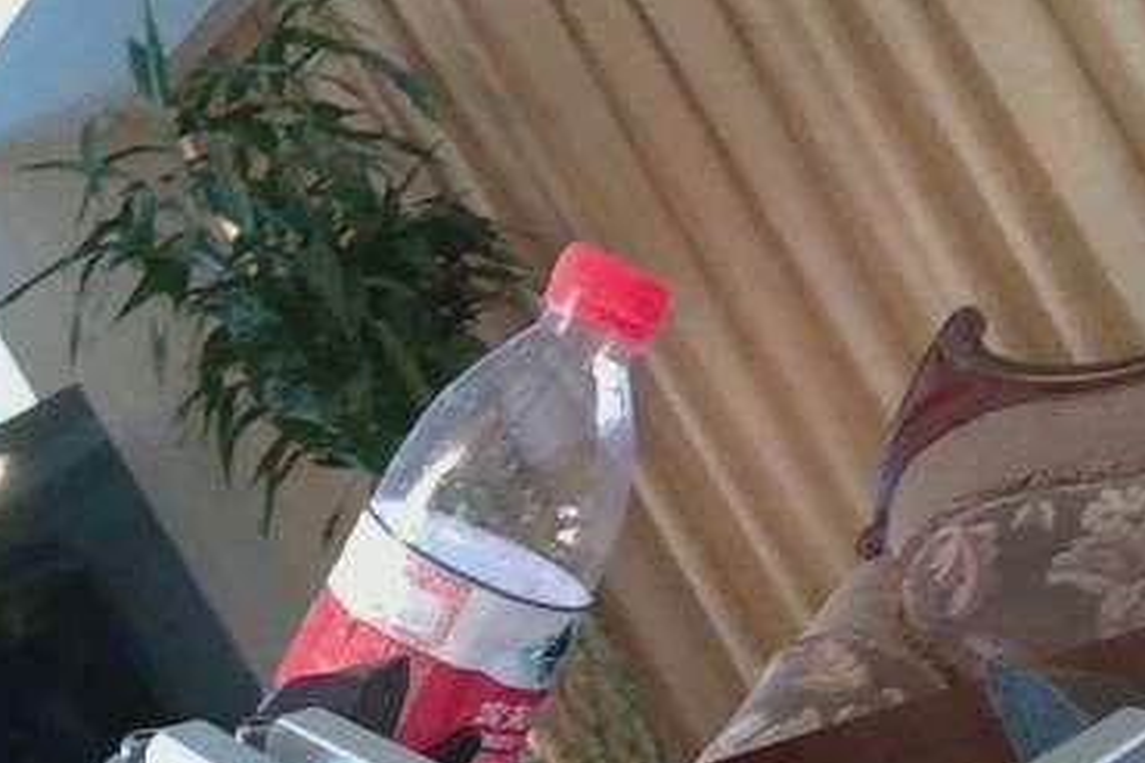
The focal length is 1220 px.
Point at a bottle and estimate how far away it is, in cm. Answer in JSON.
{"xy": [463, 575], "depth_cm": 30.6}
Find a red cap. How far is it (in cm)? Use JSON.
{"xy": [597, 283], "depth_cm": 31.0}
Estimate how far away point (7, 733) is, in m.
2.32
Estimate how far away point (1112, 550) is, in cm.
155.1
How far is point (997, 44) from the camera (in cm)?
219.2
